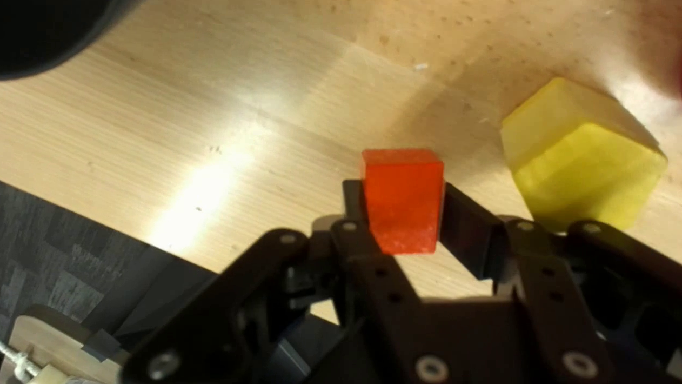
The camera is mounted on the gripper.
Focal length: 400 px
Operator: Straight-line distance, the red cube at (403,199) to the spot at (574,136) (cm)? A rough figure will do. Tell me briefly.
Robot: approx 6 cm
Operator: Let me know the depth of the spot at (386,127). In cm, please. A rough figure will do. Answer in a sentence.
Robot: The camera is 17 cm from the spot at (386,127).
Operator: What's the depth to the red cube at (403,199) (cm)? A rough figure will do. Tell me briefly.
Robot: Around 15 cm.
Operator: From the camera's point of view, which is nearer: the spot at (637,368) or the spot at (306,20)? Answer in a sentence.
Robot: The nearer one is the spot at (637,368).
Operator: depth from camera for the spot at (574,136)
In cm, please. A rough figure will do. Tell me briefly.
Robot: About 12 cm from the camera.
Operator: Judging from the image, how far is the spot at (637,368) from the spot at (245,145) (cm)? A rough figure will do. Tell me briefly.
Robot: Just about 17 cm.
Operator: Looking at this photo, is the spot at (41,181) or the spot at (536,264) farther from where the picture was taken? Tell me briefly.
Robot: The spot at (41,181).
